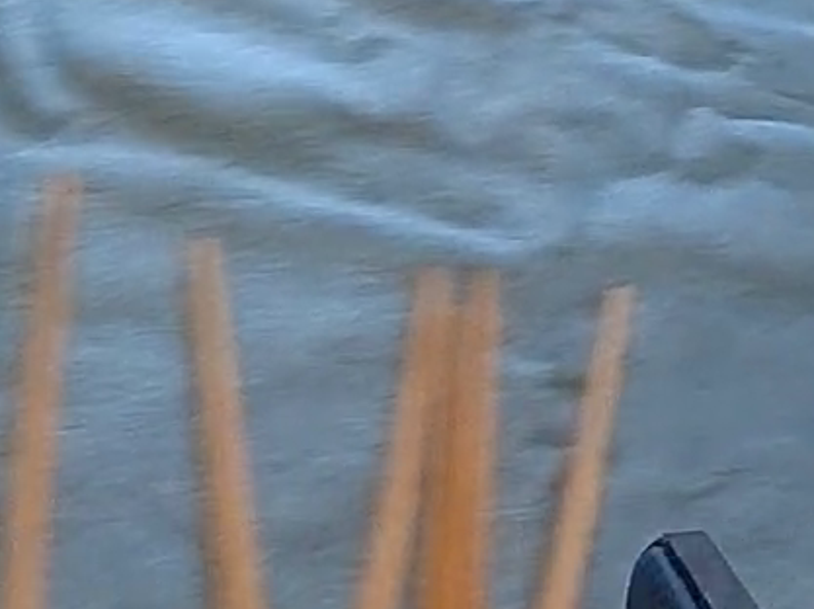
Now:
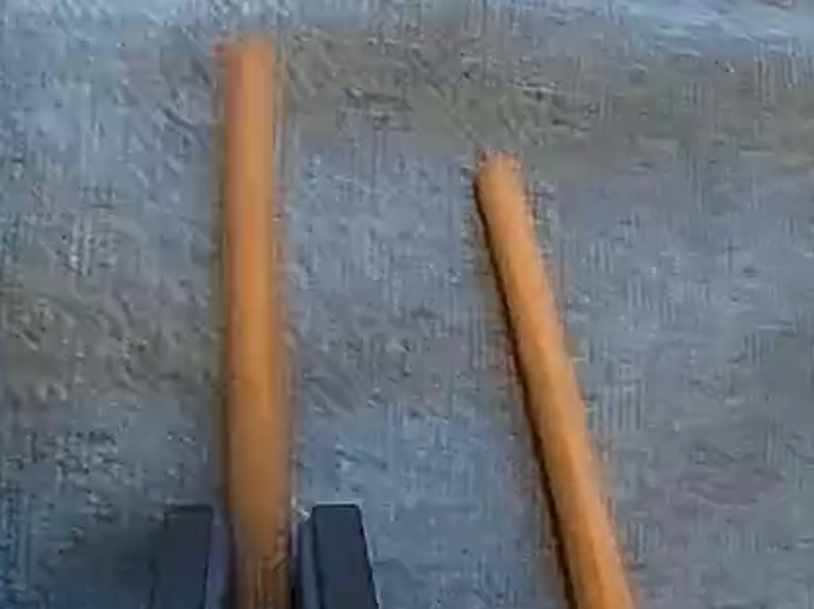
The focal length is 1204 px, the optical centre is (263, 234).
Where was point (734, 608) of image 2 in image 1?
[294, 449]
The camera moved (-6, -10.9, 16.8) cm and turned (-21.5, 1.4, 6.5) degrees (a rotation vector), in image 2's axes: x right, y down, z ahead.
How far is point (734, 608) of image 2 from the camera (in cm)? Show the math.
In image 1: (294, 449)
Lens distortion: too large to triangulate
Depth by eye ≈ 13.9 cm
